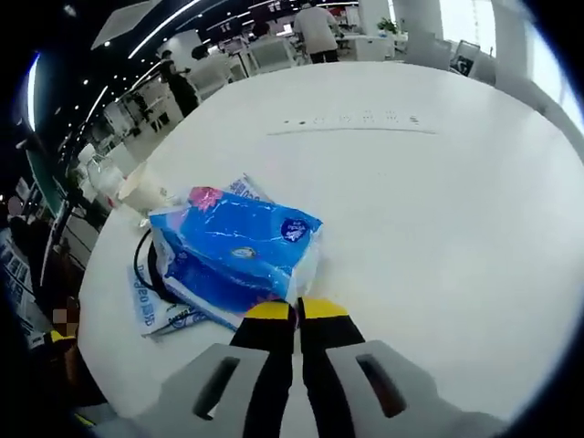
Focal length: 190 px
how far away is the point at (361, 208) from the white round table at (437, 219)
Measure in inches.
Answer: 3.2
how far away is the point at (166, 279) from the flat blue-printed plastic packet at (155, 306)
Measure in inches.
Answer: 2.5
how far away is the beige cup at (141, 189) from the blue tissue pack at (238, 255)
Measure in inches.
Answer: 7.4
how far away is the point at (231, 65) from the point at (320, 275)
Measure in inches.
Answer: 148.1
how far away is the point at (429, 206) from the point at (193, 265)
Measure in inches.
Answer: 8.7
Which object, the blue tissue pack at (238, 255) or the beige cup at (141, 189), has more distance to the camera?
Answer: beige cup
